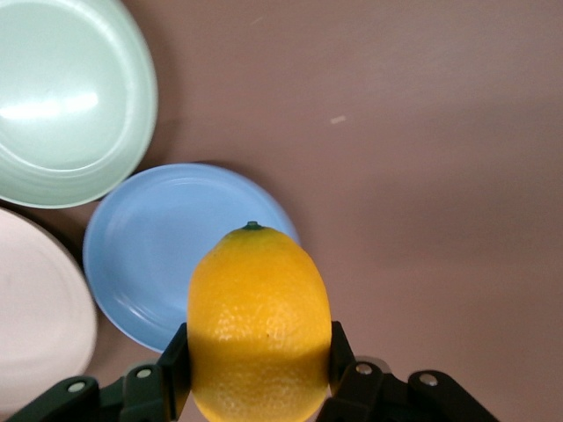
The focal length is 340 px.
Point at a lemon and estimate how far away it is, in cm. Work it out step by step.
Location: (259, 311)
Edges: (187, 321), (330, 321)
Apparent span = 330 − 187 = 143 px
Physical span ≈ 5.8 cm
Depth = focal length × physical span ÷ apparent span = 340 × 5.8 ÷ 143 = 13.8 cm
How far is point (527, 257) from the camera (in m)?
0.332
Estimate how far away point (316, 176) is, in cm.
30.8
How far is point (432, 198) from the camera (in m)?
0.314
